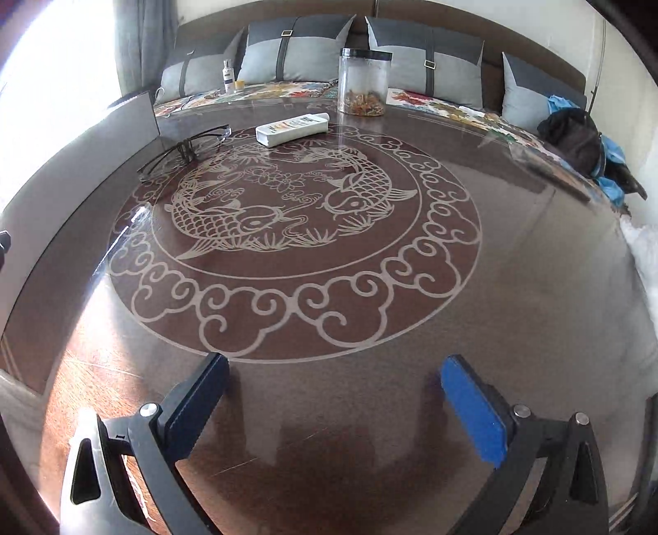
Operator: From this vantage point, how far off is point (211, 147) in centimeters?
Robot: Approximately 26.9 cm.
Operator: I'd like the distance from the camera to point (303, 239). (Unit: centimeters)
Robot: Approximately 16.6 cm.
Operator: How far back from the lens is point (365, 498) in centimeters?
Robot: Approximately 7.9 cm.
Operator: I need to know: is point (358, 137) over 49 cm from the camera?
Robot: No.
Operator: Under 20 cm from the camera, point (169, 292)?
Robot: Yes.
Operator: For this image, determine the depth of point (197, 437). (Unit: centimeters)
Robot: Approximately 7.2 cm.
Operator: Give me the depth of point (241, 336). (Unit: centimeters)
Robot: Approximately 12.3 cm.
